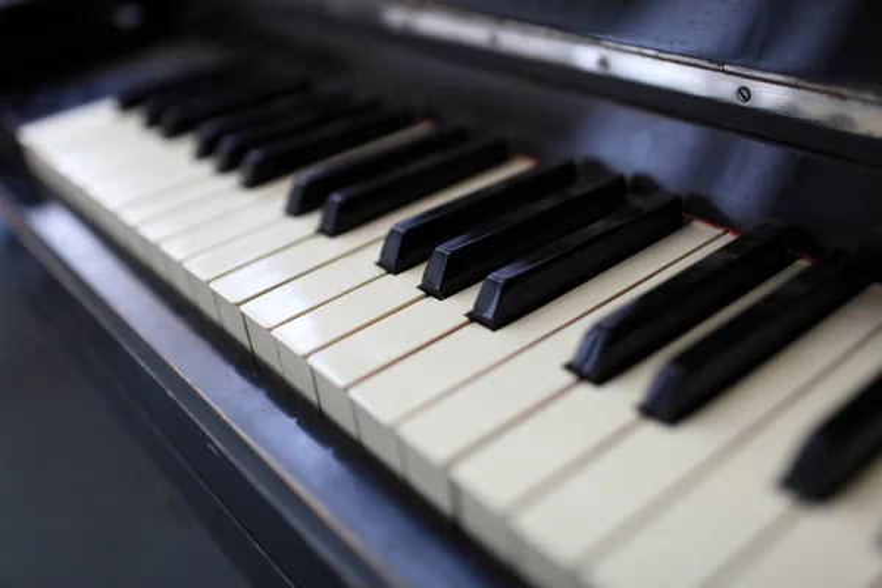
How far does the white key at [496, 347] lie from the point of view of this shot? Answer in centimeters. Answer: 43.1 cm
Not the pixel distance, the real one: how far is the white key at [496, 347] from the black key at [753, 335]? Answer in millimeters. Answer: 78 mm
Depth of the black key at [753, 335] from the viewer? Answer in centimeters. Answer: 40.7 cm
